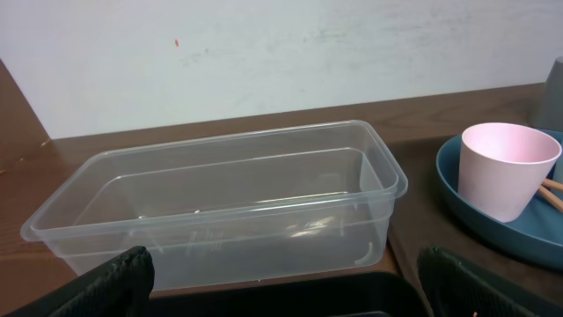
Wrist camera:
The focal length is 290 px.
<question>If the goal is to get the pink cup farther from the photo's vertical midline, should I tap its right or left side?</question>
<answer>left</answer>
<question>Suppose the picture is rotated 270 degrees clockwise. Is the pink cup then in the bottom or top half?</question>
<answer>top</answer>
